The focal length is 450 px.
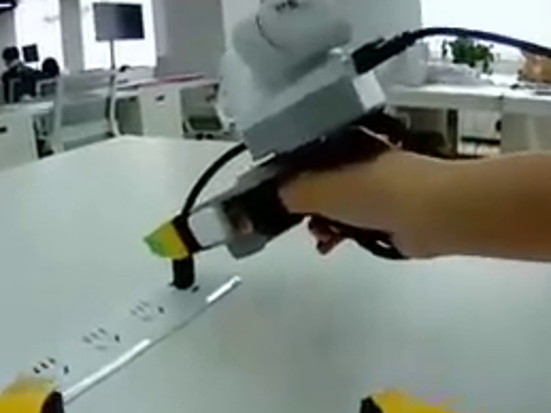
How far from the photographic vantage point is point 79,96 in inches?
87.23

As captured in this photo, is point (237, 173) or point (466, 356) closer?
point (466, 356)

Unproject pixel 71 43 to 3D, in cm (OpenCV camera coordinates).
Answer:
(-270.7, -220.3, 532.7)

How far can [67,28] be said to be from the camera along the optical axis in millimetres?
5279

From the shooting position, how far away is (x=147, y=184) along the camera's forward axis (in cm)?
62.6

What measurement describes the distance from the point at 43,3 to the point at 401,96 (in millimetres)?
5356

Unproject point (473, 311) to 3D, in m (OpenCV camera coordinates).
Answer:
(0.141, 0.074, 0.290)

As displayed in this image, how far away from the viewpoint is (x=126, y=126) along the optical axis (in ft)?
8.896

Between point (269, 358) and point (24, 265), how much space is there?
0.843 ft

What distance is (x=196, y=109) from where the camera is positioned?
3.378 m

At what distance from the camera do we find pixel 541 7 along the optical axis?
10.647 feet

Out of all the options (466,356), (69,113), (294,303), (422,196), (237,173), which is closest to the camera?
(422,196)

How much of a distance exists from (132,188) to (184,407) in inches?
17.06

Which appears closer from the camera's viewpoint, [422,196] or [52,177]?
[422,196]

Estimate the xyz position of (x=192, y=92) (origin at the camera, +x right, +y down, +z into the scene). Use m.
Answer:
(-0.630, -0.881, 3.361)

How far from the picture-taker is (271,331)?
11.19 inches

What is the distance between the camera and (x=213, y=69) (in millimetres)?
3945

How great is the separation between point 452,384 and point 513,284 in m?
0.136

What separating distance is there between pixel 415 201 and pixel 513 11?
4223mm

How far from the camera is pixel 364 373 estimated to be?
241 mm

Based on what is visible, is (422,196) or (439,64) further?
(439,64)

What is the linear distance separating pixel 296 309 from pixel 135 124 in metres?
2.606

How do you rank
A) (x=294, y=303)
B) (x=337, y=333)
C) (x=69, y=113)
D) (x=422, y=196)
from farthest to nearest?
1. (x=69, y=113)
2. (x=294, y=303)
3. (x=337, y=333)
4. (x=422, y=196)
